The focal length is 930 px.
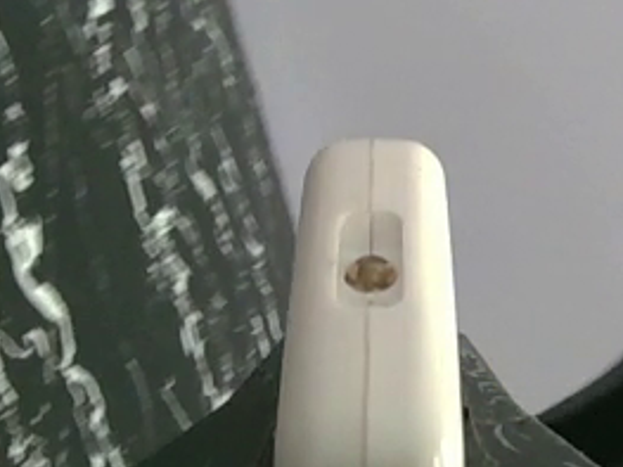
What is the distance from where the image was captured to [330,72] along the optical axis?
0.835m

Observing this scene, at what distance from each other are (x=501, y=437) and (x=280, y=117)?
0.729 meters

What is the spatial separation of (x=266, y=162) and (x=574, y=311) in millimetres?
292

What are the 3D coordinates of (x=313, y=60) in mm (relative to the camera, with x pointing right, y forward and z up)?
(3, 839, 156)

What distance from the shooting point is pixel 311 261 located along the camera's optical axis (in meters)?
0.101

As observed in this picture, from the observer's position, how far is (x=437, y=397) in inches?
3.42

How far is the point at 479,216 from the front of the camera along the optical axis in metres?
0.803

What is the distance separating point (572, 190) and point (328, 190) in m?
0.710

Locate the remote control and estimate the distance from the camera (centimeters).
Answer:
(375, 368), 8.9 centimeters

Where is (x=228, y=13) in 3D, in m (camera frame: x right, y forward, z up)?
(-0.068, 0.777, 0.183)

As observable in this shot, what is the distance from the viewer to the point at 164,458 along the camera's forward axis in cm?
9.4

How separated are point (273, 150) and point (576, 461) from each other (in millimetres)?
697

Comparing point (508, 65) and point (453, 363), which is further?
point (508, 65)

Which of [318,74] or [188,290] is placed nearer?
[188,290]

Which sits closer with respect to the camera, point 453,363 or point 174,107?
point 453,363

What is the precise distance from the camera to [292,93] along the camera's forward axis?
831mm

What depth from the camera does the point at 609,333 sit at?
0.776m

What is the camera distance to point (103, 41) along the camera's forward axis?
1.730 ft
